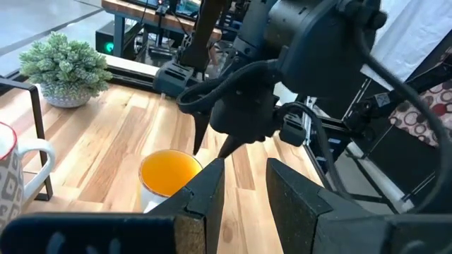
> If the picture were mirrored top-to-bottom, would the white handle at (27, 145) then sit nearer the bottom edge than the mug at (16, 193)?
yes
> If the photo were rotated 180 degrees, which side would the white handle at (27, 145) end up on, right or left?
right
